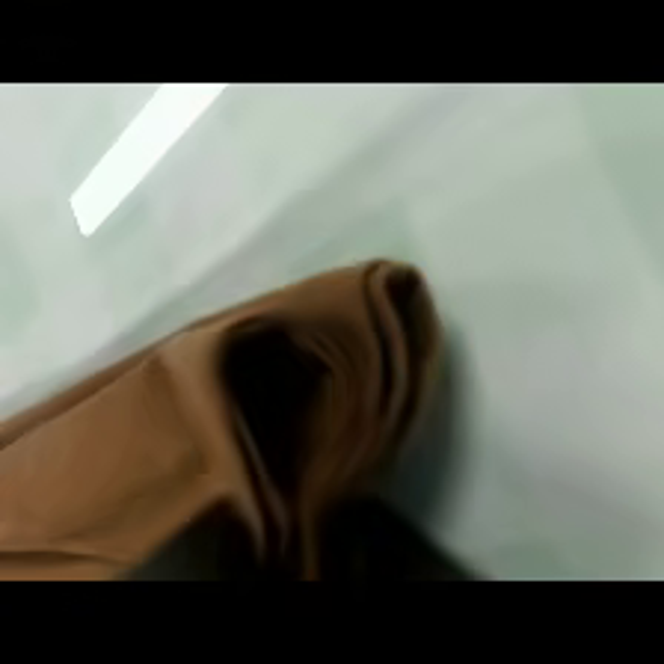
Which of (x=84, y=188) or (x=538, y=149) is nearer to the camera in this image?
(x=538, y=149)

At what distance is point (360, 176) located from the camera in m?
0.157

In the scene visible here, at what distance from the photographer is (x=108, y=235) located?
0.228m

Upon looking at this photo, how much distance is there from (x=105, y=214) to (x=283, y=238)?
80mm

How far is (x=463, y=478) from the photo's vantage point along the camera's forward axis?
15.7 centimetres

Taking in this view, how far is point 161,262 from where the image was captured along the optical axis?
21.2cm

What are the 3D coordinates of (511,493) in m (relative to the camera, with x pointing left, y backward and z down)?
(-0.048, -0.148, 0.027)

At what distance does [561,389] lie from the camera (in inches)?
5.34

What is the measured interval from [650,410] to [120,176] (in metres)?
0.166

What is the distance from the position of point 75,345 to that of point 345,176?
0.139 meters

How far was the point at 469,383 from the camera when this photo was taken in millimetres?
150

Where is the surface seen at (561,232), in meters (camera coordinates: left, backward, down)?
(-0.052, -0.129, -0.026)

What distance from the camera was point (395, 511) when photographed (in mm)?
174

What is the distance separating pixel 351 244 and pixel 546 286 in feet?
0.158

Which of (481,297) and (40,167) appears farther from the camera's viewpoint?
(40,167)

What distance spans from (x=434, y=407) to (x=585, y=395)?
0.036 m

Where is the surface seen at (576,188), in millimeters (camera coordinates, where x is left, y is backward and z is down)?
(-53, -126, -33)

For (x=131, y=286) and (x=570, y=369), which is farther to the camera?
(x=131, y=286)

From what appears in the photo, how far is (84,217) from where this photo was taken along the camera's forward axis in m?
0.235

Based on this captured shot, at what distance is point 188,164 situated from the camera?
19.5 cm

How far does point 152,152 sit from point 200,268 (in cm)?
3.8
